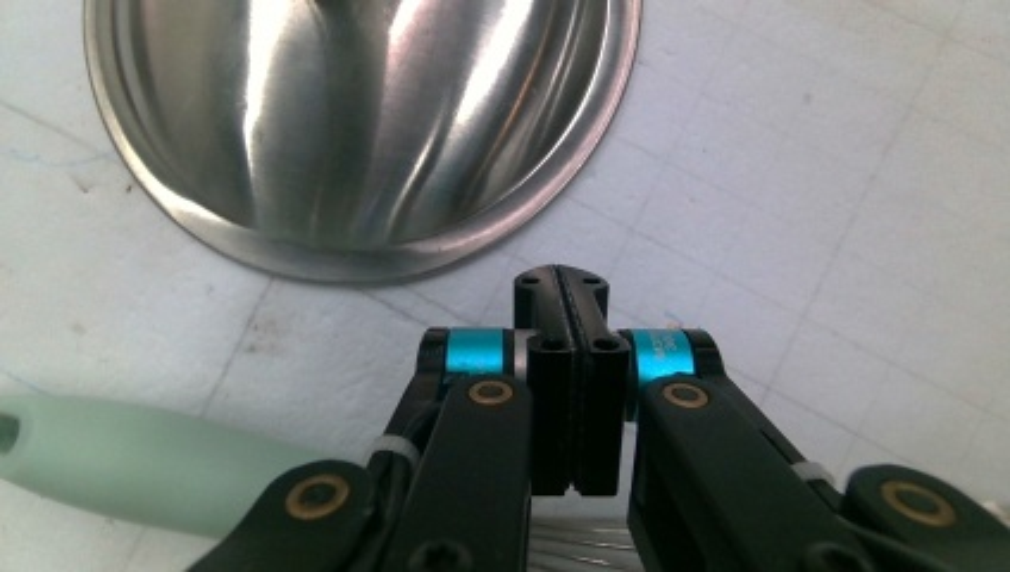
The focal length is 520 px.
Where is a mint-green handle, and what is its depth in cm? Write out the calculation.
Pixel: (153, 468)
Edge pixels: (144, 523), (165, 413)
Size in pixels = sqrt((165 - 144)^2 + (523 - 413)^2) = 112 px
True size ≈ 2.9 cm
Distance = focal length * true size / size in pixels = 520 * 2.9 / 112 = 13.5 cm
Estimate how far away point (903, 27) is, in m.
0.129
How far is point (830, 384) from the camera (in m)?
0.126
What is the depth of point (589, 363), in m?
0.077
